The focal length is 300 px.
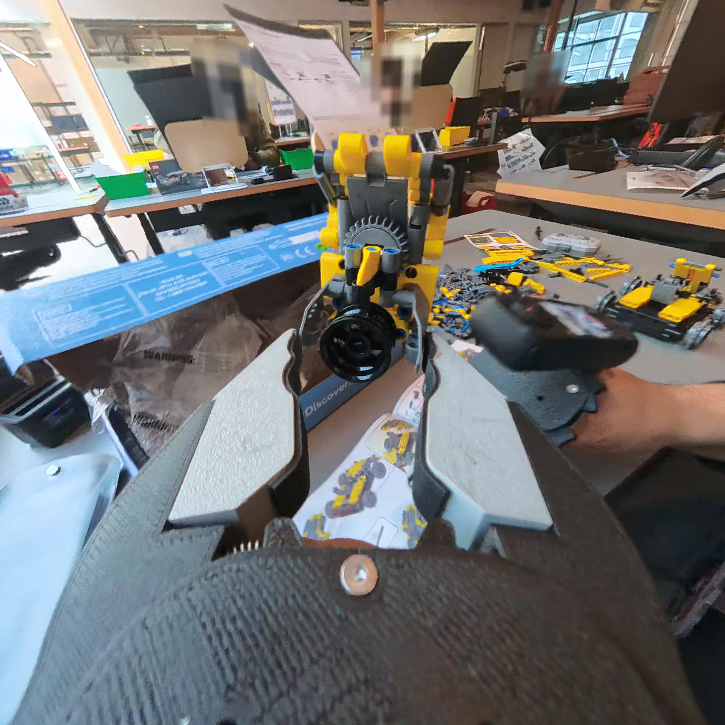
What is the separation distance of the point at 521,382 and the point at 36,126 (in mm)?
6411

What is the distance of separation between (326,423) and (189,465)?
0.919 ft

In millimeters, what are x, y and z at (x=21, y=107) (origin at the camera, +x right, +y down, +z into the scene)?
(-4239, -3174, 3779)

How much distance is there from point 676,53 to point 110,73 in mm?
6403

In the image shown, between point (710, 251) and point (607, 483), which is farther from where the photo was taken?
point (710, 251)

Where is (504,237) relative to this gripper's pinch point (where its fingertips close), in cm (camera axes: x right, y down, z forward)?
(36.7, -30.8, 63.5)

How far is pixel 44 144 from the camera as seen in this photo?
3982 mm

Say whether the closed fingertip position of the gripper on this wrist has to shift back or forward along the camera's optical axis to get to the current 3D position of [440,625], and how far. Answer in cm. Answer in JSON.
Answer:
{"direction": "back", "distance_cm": 10.8}

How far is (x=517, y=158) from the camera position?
3130mm

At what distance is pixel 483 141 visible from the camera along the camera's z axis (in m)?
2.237

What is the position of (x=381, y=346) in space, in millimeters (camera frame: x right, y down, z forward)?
(8, -7, 124)

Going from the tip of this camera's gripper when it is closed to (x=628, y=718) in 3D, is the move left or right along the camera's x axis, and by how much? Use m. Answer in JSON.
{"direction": "right", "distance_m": 0.033}

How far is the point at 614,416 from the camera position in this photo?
20.9cm

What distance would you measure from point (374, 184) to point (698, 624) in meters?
0.351

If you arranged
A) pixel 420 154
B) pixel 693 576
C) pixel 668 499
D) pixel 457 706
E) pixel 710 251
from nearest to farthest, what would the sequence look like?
pixel 457 706 → pixel 420 154 → pixel 693 576 → pixel 668 499 → pixel 710 251

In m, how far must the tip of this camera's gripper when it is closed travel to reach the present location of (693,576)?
0.312

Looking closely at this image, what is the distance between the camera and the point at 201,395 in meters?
0.277

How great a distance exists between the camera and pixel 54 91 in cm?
408.0

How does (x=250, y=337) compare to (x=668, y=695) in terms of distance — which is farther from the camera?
(x=250, y=337)

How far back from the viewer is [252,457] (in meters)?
0.074

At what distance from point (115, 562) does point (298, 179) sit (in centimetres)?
188.3

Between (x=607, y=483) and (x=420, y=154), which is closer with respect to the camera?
(x=420, y=154)

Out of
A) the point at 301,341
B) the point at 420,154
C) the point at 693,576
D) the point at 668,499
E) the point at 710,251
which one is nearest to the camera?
the point at 420,154

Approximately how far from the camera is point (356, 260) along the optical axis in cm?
11.8

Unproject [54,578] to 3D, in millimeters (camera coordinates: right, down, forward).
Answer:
(-237, 167, 234)

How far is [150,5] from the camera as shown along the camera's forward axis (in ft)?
13.944

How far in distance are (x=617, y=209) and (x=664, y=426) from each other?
0.761 metres
